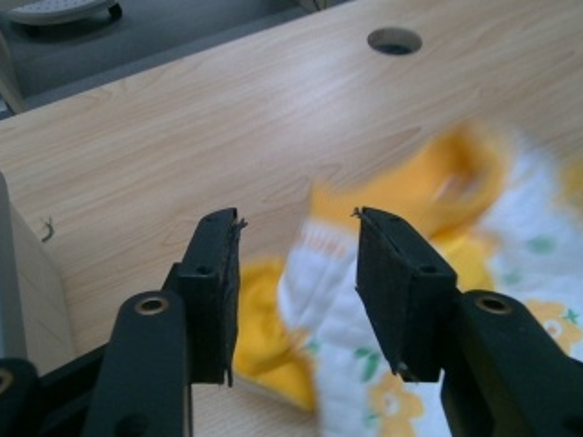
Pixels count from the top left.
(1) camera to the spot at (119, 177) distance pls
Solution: Looks like 27.0 centimeters.
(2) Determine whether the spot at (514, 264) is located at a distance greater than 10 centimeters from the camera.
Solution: Yes.
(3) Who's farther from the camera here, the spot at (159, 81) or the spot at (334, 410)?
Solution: The spot at (159, 81) sits farther back.
